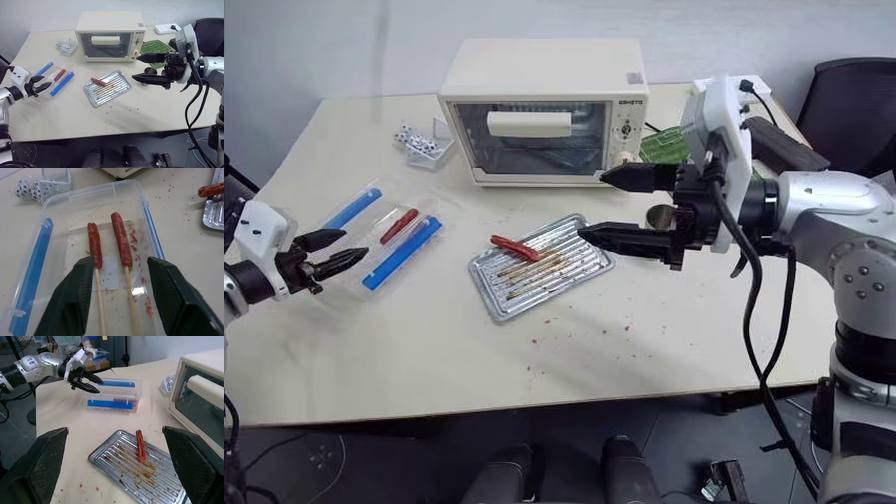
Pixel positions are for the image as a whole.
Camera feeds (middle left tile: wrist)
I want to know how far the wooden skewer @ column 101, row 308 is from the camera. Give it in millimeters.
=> 155
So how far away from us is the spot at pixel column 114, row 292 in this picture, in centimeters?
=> 16.5
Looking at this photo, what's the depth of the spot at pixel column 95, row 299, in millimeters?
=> 163
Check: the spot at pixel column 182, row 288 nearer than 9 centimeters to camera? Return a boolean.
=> true
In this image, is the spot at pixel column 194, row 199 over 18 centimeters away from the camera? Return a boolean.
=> true
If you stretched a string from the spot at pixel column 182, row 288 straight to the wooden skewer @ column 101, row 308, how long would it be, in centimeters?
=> 11.3
